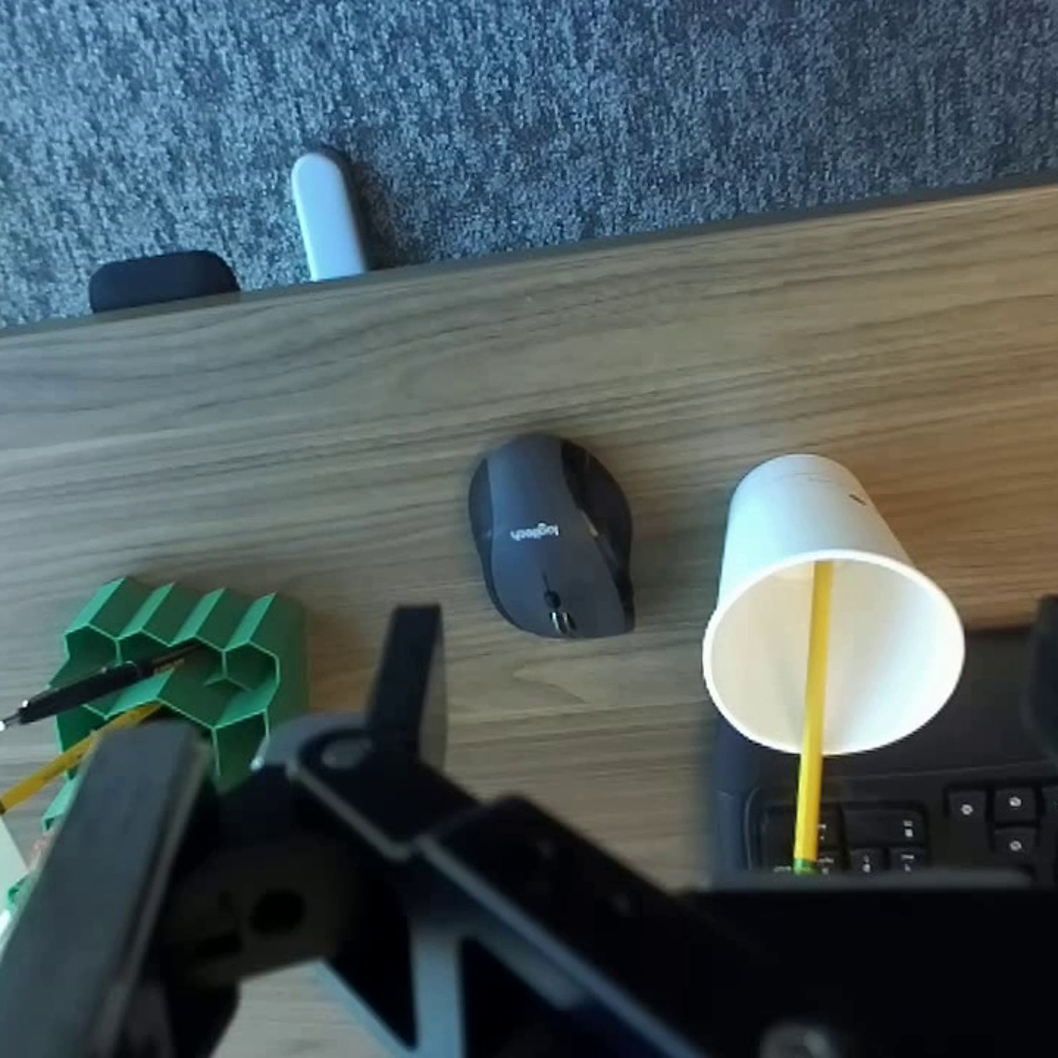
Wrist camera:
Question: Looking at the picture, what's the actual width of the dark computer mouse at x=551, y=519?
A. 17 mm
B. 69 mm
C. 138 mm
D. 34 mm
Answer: B

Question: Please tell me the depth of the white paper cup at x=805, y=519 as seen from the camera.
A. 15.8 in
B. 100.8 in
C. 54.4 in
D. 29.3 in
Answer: A

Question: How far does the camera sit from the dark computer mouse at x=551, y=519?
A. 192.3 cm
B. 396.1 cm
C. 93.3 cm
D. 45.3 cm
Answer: D

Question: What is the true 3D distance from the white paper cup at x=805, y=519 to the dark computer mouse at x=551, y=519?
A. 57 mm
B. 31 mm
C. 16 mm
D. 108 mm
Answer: D

